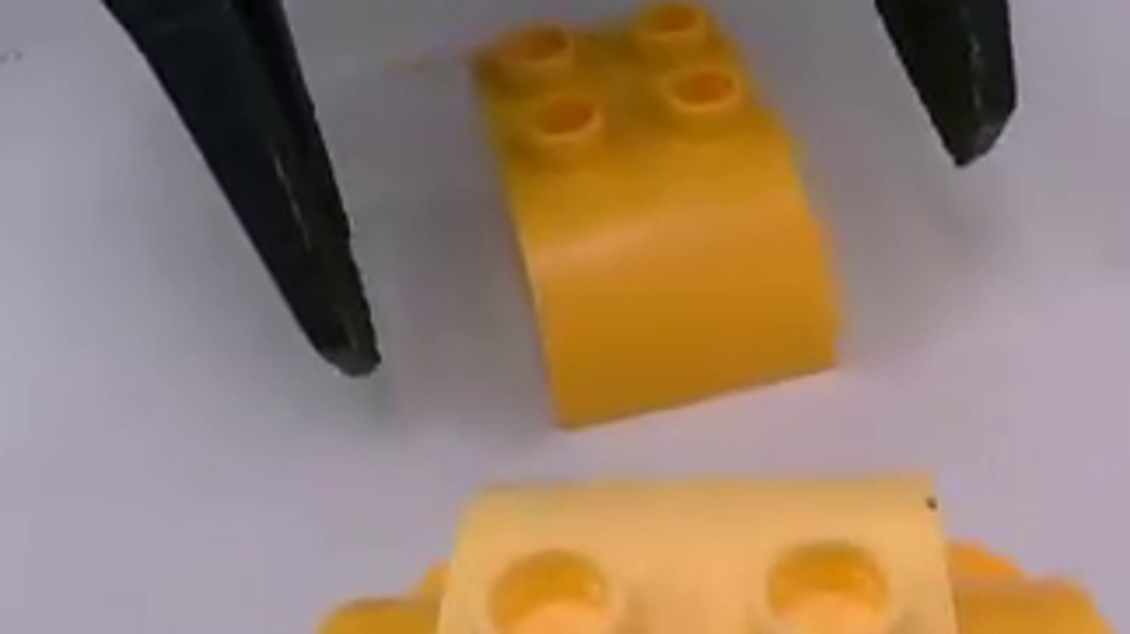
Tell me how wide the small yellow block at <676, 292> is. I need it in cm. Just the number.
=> 3
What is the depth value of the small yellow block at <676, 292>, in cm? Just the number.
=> 15
